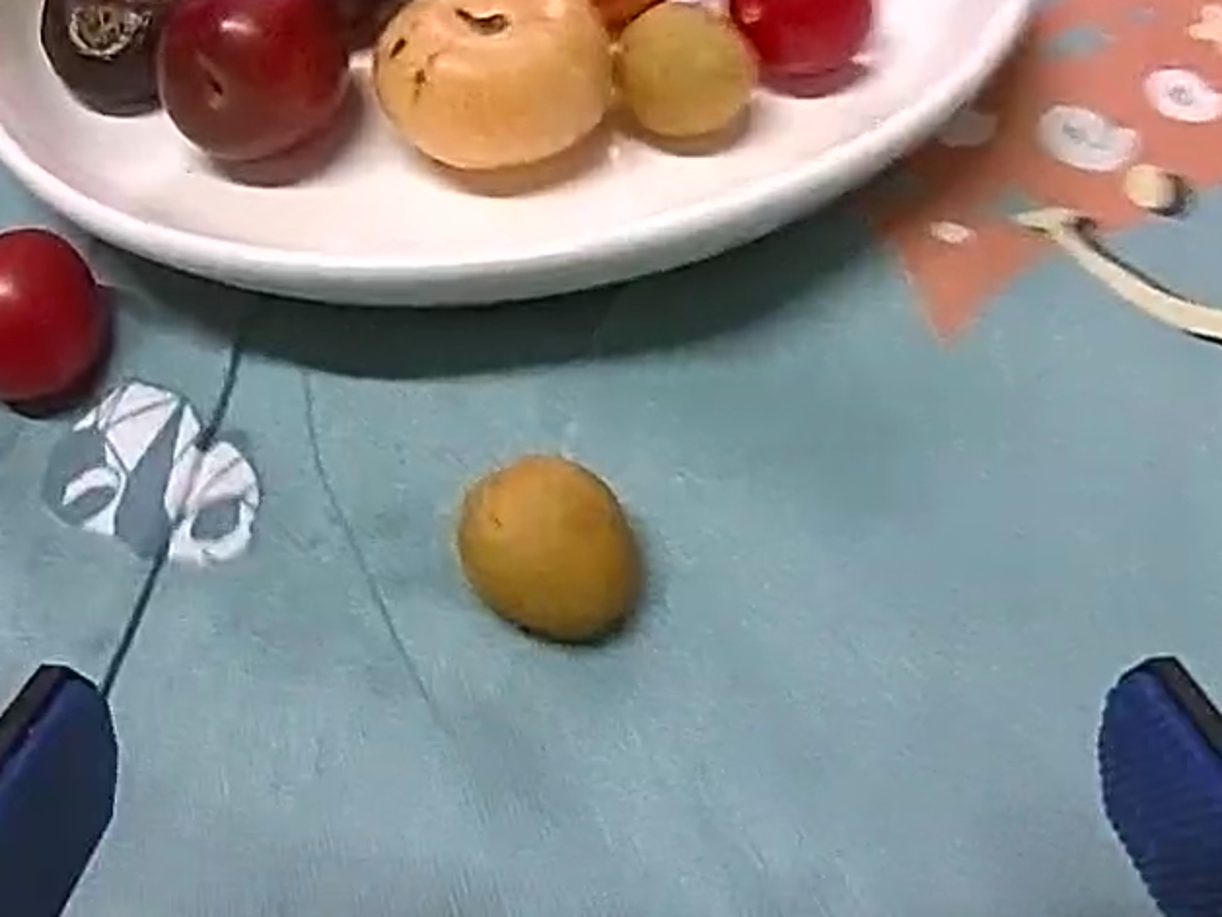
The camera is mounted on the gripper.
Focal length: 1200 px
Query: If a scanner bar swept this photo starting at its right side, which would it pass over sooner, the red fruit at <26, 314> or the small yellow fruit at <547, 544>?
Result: the small yellow fruit
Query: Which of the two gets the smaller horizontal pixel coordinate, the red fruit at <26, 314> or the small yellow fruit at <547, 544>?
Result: the red fruit
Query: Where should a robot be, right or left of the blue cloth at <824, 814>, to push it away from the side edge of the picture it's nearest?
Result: right
